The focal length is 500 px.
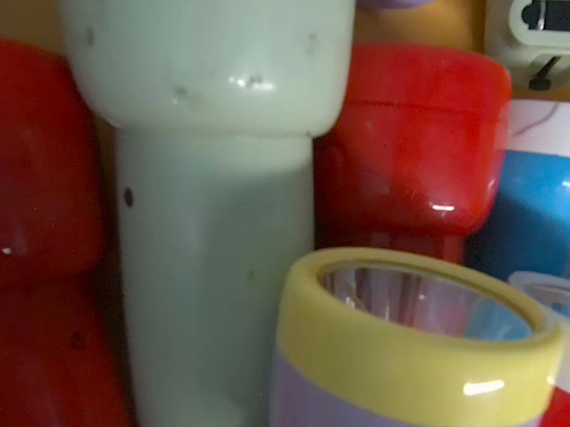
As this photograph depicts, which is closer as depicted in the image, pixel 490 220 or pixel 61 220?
pixel 61 220

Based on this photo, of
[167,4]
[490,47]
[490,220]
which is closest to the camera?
[167,4]

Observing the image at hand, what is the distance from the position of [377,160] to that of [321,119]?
0.50 inches

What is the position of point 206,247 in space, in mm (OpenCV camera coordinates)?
(-12, 6, 84)

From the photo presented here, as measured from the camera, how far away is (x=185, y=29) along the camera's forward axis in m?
0.08

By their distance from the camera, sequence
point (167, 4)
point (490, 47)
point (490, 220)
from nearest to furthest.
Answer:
point (167, 4) < point (490, 220) < point (490, 47)

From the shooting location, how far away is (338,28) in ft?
0.30

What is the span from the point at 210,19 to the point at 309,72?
0.053 feet

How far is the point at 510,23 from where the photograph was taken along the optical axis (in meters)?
0.13

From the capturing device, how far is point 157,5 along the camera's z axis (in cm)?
8.2

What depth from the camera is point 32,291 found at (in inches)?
3.35

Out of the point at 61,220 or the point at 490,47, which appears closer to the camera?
the point at 61,220

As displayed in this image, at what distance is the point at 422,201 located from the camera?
0.307ft

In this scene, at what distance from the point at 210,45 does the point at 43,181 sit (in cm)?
3.2

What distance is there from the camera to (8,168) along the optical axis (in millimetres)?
83

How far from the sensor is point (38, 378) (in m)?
0.08

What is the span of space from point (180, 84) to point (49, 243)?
0.03m

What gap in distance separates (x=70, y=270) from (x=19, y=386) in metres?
0.02

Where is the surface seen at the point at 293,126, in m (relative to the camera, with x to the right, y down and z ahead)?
(0.002, -0.012, 0.088)

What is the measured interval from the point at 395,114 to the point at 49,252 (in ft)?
0.20

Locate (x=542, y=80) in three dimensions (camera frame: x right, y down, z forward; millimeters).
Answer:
(70, -33, 136)

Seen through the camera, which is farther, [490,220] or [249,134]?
[490,220]

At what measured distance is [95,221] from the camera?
0.09 meters
